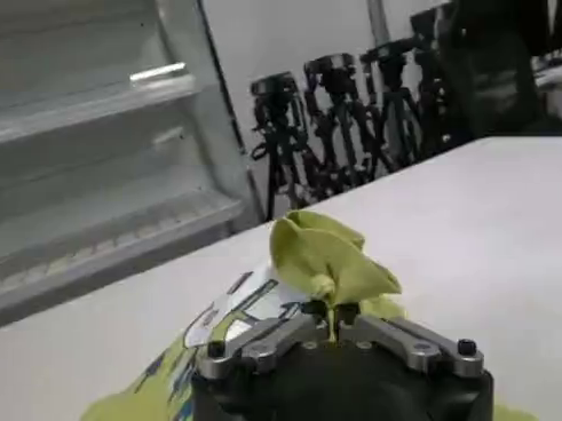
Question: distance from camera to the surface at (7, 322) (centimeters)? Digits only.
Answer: 123.1

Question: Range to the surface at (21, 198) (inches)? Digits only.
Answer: 48.1

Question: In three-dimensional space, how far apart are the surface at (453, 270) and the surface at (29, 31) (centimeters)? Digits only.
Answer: 138.8

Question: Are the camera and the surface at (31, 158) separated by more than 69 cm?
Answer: Yes.

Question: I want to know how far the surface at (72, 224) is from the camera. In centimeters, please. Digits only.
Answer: 128.6

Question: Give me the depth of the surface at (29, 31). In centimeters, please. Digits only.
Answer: 119.7

